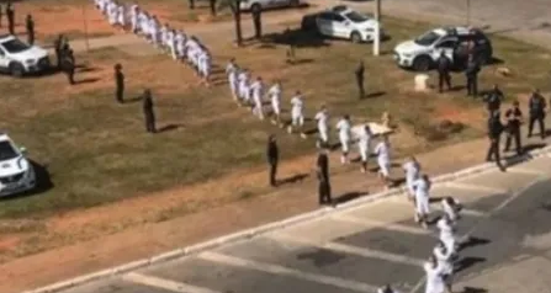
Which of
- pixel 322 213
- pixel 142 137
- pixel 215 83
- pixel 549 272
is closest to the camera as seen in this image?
pixel 549 272

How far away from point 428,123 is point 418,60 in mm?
5985

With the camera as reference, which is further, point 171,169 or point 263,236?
point 171,169

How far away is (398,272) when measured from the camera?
19.9 metres

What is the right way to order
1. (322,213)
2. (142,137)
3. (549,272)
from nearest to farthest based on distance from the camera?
(549,272)
(322,213)
(142,137)

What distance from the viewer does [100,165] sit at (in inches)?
1066

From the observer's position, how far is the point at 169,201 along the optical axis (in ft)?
80.0

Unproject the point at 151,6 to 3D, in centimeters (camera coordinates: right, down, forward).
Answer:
(-600, -674, 4952)

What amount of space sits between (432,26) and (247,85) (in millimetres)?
14097

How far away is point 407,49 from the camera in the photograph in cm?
3555

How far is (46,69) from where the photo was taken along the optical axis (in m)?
36.8

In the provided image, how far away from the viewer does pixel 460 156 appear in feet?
88.1

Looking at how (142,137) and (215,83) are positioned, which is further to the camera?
(215,83)

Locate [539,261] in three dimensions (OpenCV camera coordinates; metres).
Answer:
(5.10, 2.23, 20.02)

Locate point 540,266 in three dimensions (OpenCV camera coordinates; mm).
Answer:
(5063, 2295, 19775)

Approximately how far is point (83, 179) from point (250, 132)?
539 cm

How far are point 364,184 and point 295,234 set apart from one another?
3596mm

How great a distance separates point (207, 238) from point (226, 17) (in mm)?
25471

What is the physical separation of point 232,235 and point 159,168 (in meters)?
5.35

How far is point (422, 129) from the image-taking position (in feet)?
95.6

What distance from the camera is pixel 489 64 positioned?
35.9 meters

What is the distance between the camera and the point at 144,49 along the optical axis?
1574 inches

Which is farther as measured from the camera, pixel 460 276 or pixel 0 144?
pixel 0 144
